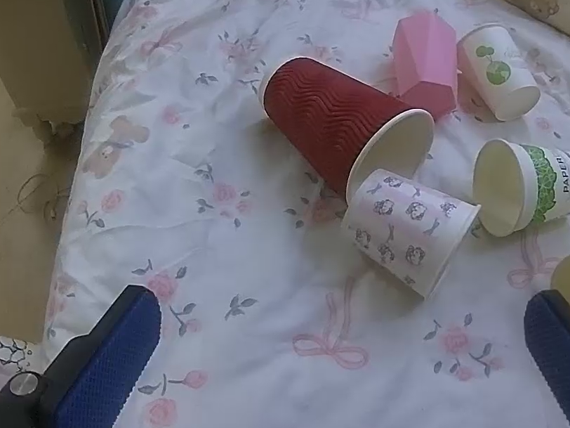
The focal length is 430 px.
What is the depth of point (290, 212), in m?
0.31
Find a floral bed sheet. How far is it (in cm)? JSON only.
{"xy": [269, 385], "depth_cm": 23.0}
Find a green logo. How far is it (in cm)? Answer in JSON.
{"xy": [500, 72], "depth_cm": 38.5}
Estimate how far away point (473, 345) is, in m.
0.26
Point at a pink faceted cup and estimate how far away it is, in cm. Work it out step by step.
Location: (427, 62)
Edge pixels: (392, 65), (457, 65)
Size in pixels = 457 - 392 = 65 px
Real size ≈ 6.2 cm
Distance from the camera = focal length · real size / size in pixels = 430 · 6.2 / 65 = 41.0 cm
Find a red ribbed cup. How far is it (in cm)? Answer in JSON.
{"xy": [339, 128], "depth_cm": 28.6}
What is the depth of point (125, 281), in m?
0.25
